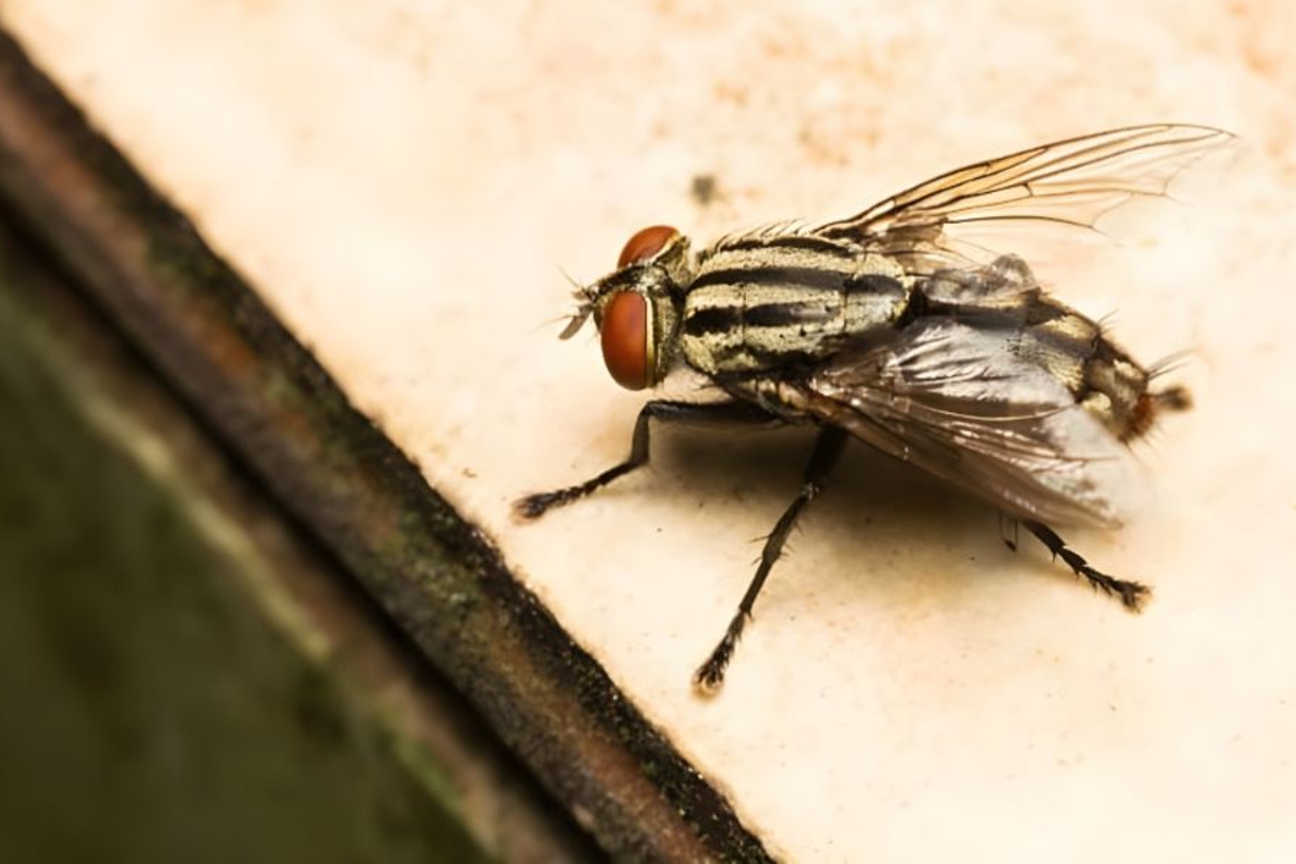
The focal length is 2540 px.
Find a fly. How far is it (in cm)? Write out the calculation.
Location: (907, 344)
Edge pixels: (563, 332), (1182, 388)
Apparent size = sqrt((1182 - 563)^2 + (388 - 332)^2) = 622 px
Actual size ≈ 1.1 cm
Depth = focal length * actual size / apparent size = 2540 * 1.1 / 622 = 4.5 cm
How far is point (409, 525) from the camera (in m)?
0.042
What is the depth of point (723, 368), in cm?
4.5
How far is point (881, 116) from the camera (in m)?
0.050
